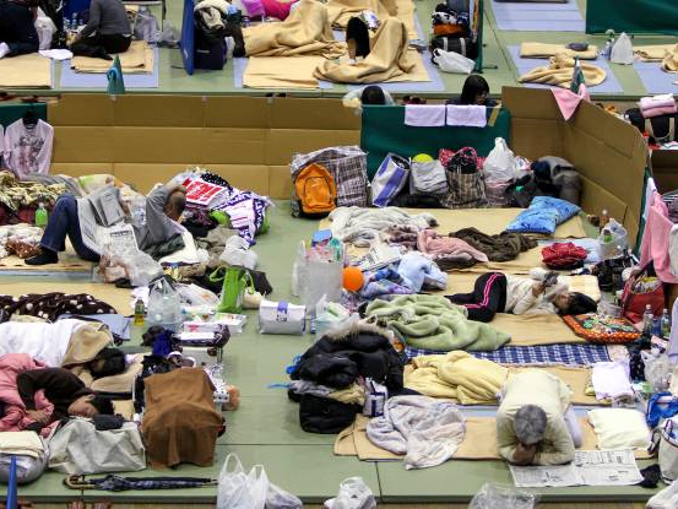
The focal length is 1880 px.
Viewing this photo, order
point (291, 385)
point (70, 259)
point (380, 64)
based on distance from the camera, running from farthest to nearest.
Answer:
point (380, 64) → point (70, 259) → point (291, 385)

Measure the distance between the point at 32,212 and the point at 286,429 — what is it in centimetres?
485

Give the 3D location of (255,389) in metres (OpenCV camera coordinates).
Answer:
(-0.67, 1.08, 15.06)

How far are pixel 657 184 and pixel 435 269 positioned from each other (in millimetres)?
2672

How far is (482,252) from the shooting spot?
17.7 metres

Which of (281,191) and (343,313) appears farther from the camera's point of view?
(281,191)

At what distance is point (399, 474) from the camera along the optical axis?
45.3 feet

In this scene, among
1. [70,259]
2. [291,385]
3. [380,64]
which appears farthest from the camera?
[380,64]

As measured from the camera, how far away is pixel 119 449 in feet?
44.9

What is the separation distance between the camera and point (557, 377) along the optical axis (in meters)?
15.0

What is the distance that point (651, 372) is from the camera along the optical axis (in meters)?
15.0

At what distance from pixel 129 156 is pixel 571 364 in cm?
582

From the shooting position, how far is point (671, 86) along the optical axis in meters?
22.4

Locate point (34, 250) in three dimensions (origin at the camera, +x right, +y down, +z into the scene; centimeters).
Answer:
(-282, -3, 1742)

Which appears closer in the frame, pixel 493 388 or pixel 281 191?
pixel 493 388

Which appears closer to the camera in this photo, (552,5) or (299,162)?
(299,162)

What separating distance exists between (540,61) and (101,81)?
17.7ft

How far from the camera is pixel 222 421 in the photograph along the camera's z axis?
14.1 metres

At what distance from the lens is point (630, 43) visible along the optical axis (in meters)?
23.3

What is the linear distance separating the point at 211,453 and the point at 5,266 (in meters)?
4.20

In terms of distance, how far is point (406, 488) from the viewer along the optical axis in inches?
535

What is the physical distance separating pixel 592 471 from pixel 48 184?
7057 millimetres

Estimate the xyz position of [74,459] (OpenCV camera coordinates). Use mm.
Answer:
(-1919, 1484, 13620)
